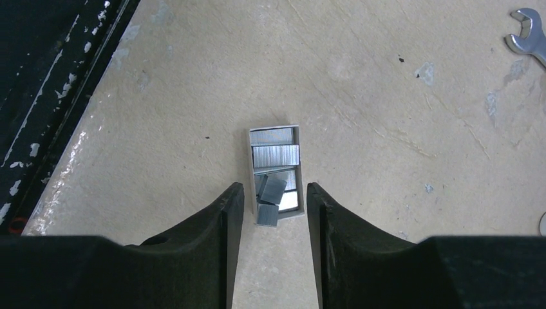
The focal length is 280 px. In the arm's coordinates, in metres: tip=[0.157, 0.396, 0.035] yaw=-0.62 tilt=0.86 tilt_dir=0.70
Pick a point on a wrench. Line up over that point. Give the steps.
Wrench: pixel (528, 44)
Spot straight below the gripper: (268, 183)
Gap right in the picture: about 0.215 m
Gap up in the picture: about 0.102 m
Picture right, in the arm's axes = (cos(yaw), sin(yaw)) = (cos(-0.62), sin(-0.62)) = (0.814, -0.581)
Picture up, in the arm's axes = (-sin(yaw), cos(yaw)) = (0.581, 0.814)
Move = gap right * picture right + gap up * picture up = 0.215 * (0.814, -0.581) + 0.102 * (0.581, 0.814) = (0.234, -0.042) m
Target = tip + move = (0.157, 0.396) + (0.234, -0.042) = (0.391, 0.354) m
Distance to move = sqrt(0.234^2 + (-0.042)^2) = 0.238 m
Already lined up (within 0.02 m)? 0.238 >= 0.02, so no
